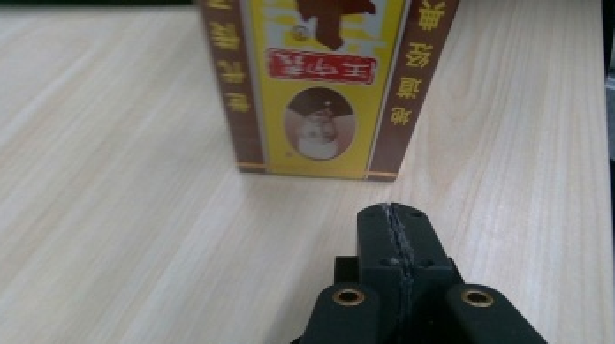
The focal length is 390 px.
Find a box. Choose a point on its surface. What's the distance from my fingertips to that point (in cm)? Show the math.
Where the fingertips would meet: pixel (388, 237), depth ≈ 11.4 cm
Box: pixel (326, 62), depth ≈ 10.1 cm
Ahead = object depth − fingertip depth = 10.1 − 11.4 = -1.3 cm
Right of the fingertips ≈ -1.7 cm
Down from the fingertips ≈ -4.7 cm
Distance = √(ahead² + right² + down²) = √((-1.3)² + (-1.7)² + (-4.7)²) = 5.2 cm
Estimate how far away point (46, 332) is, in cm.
11.0
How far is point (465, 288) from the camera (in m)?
0.07
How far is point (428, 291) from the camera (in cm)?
7.7
